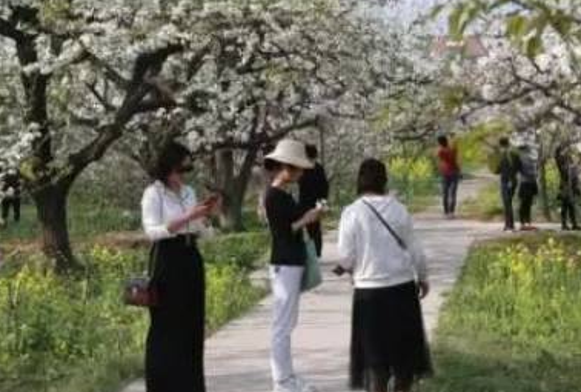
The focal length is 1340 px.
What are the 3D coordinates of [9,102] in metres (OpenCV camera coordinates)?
(-3.15, -1.06, 15.07)

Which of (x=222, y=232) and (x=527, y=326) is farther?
(x=222, y=232)

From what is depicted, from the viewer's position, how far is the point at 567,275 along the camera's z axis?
13174mm

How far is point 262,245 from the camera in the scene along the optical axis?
740 inches

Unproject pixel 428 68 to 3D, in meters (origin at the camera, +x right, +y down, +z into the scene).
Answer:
(2.06, -1.91, 19.98)

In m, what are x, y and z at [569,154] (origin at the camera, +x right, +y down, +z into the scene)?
(3.19, -0.47, 15.20)

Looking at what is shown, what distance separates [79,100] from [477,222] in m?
8.83

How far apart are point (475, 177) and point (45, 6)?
114 feet

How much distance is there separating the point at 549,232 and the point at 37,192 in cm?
827

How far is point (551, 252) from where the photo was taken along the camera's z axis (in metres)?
14.2

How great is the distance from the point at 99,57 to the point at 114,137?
111cm

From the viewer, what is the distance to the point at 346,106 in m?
19.1

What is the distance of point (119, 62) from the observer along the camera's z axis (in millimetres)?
14869

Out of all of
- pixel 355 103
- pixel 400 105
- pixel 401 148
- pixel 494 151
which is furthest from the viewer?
pixel 401 148

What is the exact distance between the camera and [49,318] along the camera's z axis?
35.4 ft

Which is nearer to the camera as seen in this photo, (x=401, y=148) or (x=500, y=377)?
(x=500, y=377)

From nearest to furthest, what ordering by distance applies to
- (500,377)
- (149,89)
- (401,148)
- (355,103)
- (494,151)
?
(494,151) → (500,377) → (149,89) → (355,103) → (401,148)

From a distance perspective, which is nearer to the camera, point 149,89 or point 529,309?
point 529,309

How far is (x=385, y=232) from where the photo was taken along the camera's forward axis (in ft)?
23.6

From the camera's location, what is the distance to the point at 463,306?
12.0 meters

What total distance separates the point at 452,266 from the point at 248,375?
307 inches

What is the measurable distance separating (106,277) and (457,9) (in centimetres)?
1125

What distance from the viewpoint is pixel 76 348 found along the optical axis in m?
10.1
